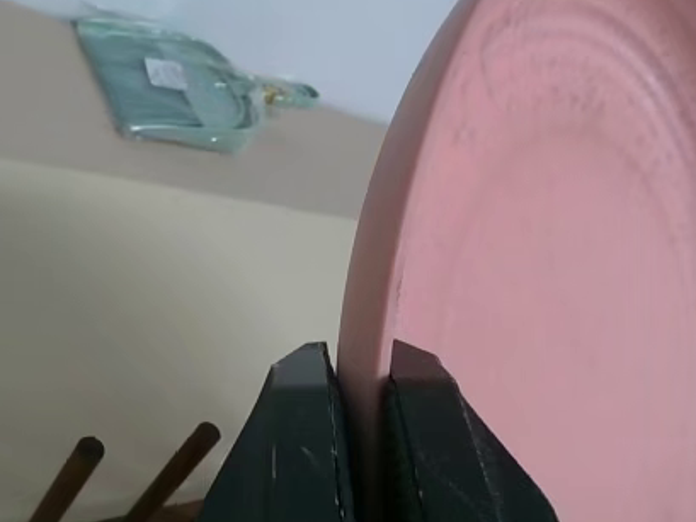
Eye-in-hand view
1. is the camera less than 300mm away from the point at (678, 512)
Yes
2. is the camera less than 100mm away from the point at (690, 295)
No
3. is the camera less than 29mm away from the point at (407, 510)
No
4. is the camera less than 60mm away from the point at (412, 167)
No
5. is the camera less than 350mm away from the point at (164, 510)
Yes
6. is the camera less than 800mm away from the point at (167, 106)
Yes
